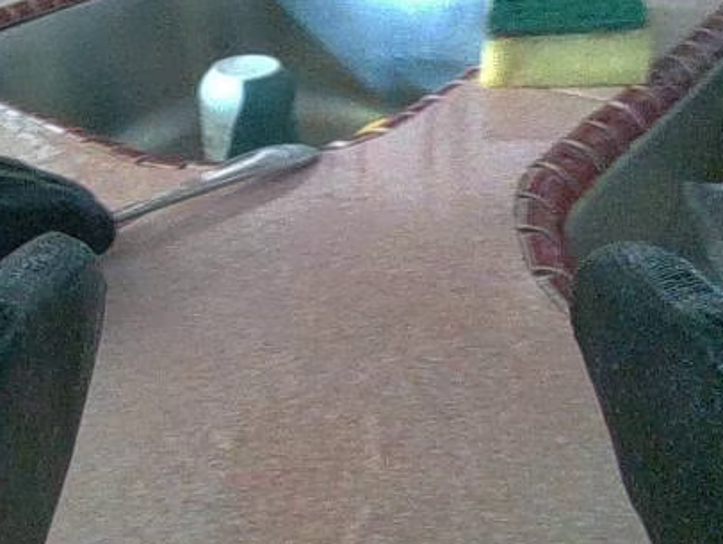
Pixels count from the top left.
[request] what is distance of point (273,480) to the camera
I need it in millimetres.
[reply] 160 millimetres
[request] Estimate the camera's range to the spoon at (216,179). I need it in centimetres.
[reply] 26.9 centimetres
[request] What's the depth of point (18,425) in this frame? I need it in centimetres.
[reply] 7.0 centimetres
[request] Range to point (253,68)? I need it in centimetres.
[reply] 55.2 centimetres
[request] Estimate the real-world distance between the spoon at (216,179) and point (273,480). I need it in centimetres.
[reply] 14.1 centimetres
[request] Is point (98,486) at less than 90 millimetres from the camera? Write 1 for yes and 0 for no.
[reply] 0
